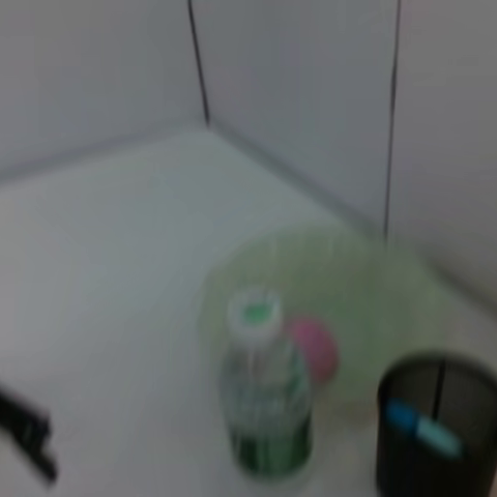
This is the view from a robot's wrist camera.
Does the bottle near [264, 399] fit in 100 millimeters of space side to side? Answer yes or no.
yes
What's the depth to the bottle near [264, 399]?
approx. 395 millimeters
